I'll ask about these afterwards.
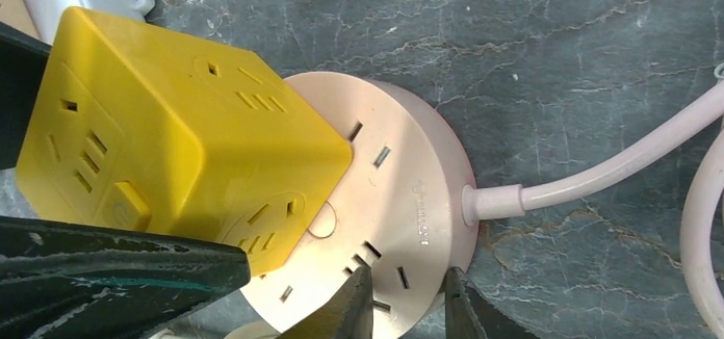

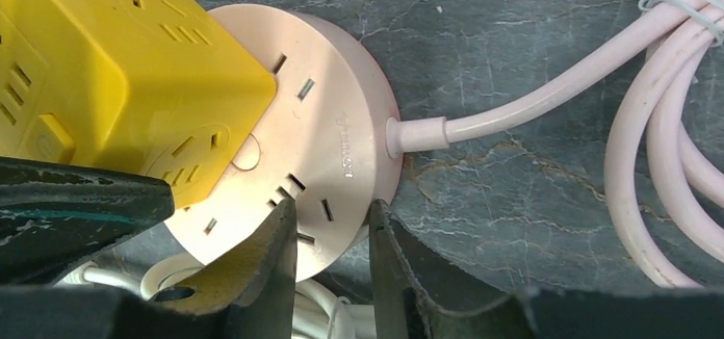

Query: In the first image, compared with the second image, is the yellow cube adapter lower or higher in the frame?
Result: Lower.
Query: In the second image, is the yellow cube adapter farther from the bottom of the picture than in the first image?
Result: Yes.
